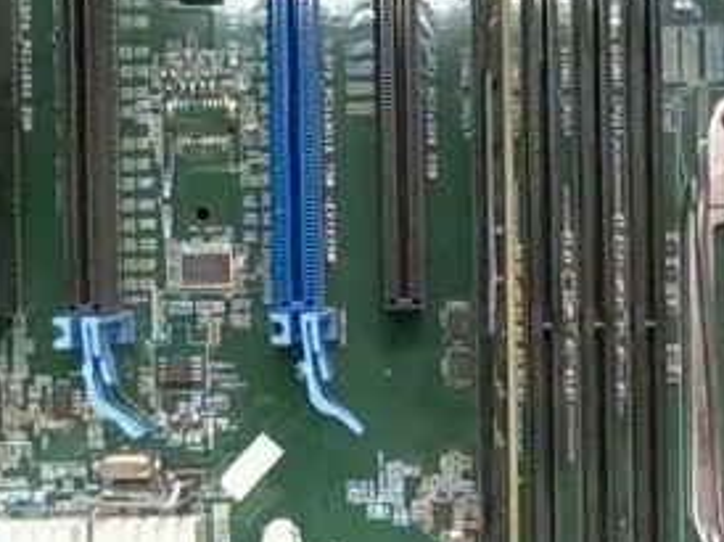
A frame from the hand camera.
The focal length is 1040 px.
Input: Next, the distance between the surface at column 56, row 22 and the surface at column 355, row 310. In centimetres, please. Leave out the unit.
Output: 8.3
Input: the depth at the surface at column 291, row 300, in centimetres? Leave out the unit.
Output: 20.2
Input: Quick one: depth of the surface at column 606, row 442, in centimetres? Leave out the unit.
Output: 20.6
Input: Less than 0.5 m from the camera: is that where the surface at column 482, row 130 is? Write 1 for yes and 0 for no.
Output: 1
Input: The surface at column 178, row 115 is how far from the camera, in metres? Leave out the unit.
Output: 0.213
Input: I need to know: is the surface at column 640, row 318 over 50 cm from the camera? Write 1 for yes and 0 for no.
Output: 0
